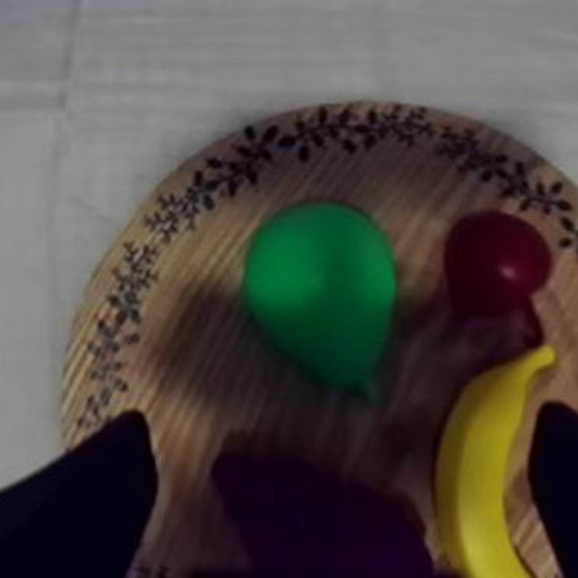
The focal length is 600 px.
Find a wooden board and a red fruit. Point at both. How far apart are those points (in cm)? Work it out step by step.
Wooden board: pixel (172, 358), depth ≈ 26.1 cm
Red fruit: pixel (495, 251), depth ≈ 24.9 cm
Gap across the image ≈ 15.0 cm
Depth gap = 26.1 - 24.9 = 1.2 cm
Straight-line distance = √(gap across the image² + depth gap²) = √(15.0² + 1.2²) = 15.0 cm
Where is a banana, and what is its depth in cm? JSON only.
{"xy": [481, 426], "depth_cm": 25.3}
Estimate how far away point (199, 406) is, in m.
0.26
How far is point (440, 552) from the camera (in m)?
0.26
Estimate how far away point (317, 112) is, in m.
0.28
